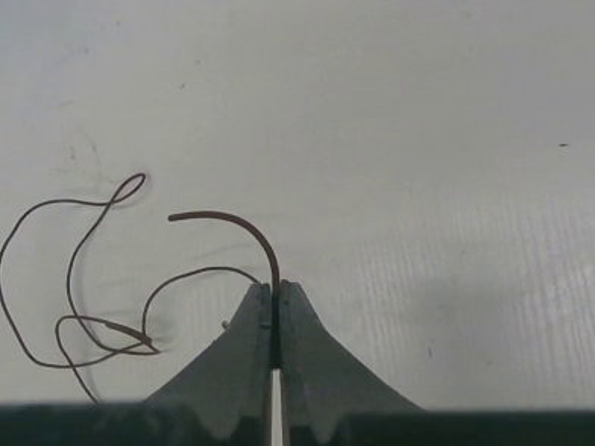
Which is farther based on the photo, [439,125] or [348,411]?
[439,125]

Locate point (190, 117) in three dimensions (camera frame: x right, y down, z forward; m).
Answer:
(-0.066, -0.065, 0.359)

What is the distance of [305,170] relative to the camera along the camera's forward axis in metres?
0.34

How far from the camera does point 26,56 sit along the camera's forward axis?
0.40 metres

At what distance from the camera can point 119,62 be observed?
37.8 cm

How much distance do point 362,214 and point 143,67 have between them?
6.73 inches

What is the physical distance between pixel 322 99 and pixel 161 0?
13.1 cm

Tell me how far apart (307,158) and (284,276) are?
6.8 cm

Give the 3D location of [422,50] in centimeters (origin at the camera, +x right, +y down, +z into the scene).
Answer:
(6.9, -9.6, 32.9)

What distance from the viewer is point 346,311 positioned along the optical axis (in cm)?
32.0

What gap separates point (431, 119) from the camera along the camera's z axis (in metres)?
0.32

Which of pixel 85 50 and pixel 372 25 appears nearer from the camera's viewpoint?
pixel 372 25

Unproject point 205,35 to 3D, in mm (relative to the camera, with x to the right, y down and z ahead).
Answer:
(-57, -117, 364)

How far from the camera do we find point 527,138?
309mm

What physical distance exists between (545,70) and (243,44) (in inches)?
6.77

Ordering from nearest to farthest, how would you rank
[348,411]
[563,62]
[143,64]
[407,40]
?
[348,411] < [563,62] < [407,40] < [143,64]

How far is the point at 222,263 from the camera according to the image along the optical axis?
0.34 m

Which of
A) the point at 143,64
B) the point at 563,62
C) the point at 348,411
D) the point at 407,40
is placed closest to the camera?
the point at 348,411

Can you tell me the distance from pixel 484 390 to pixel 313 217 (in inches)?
4.98

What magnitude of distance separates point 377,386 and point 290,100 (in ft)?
0.91

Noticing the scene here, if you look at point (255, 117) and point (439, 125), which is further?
point (255, 117)

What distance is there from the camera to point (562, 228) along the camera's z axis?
0.30 metres

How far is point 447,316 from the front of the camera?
307 mm
